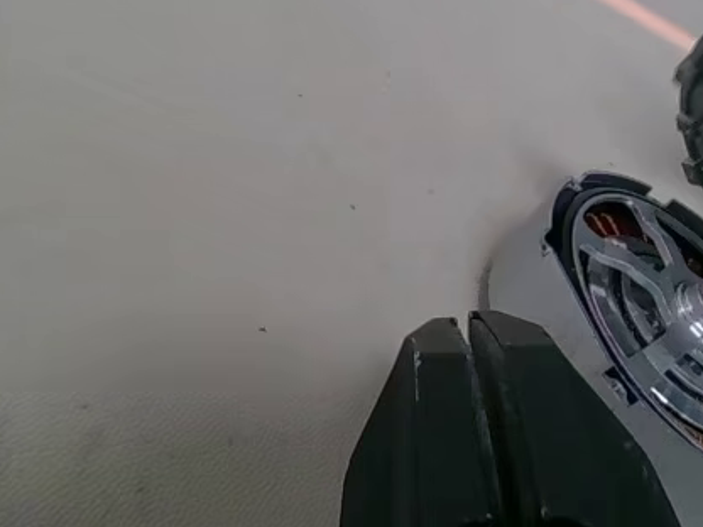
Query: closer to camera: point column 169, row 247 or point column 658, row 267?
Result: point column 169, row 247
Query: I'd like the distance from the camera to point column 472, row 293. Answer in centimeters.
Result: 16.8
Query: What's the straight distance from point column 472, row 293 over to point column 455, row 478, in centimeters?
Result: 10.6
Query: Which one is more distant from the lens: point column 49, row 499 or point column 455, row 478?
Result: point column 49, row 499
